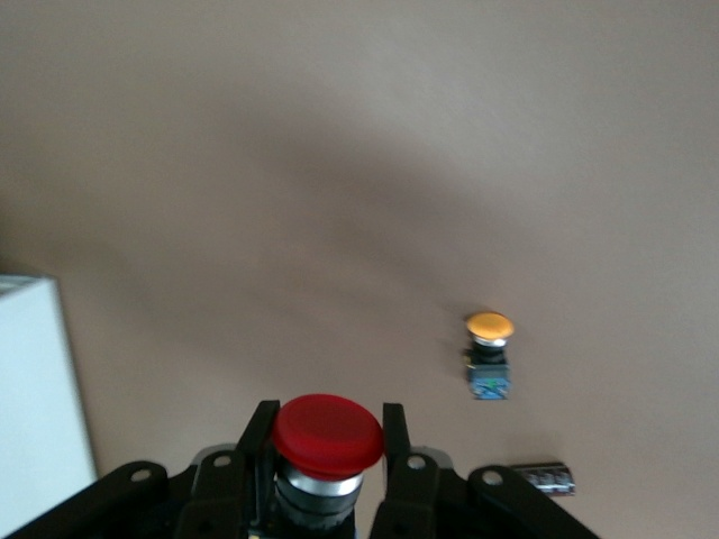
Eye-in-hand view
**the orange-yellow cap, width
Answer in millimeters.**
42 mm

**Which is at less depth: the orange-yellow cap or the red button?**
the red button

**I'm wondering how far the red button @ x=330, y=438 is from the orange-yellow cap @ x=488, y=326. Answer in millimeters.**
295 mm

